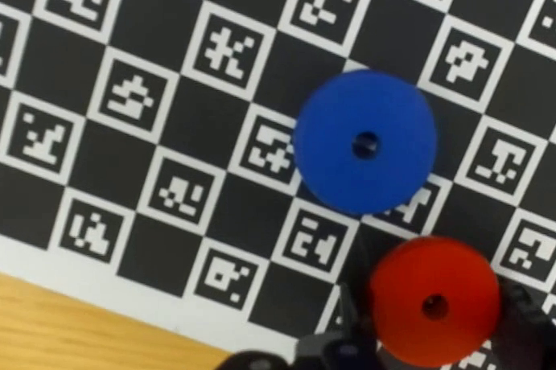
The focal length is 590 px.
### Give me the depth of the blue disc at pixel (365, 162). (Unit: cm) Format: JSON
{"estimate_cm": 15.4}

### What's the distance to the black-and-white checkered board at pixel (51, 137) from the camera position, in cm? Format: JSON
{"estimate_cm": 16.2}

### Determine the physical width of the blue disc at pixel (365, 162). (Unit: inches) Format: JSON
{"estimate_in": 1.5}

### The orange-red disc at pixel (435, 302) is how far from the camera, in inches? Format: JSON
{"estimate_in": 6.7}

